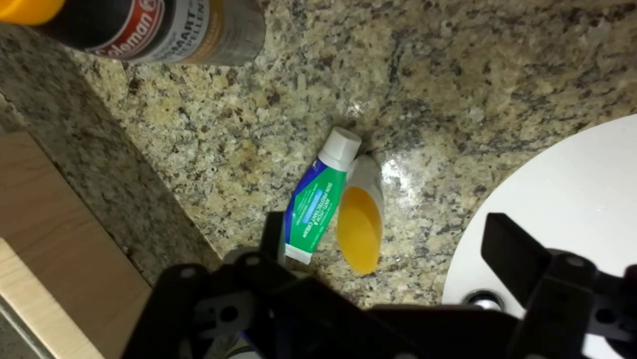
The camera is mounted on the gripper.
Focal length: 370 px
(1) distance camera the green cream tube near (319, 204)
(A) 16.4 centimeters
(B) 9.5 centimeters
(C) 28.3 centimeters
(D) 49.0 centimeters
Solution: (C)
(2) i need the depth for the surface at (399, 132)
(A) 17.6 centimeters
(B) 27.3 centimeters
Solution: (B)
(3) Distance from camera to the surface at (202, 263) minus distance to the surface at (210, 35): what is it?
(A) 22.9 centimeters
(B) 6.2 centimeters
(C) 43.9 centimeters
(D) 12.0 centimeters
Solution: (D)
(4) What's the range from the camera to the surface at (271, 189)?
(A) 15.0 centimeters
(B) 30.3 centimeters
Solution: (B)
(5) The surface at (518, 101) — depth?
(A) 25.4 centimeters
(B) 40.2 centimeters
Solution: (A)
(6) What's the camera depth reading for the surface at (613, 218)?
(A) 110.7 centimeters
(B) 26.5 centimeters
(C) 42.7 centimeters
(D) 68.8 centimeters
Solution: (B)
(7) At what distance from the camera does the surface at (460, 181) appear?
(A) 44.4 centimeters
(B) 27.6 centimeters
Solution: (B)
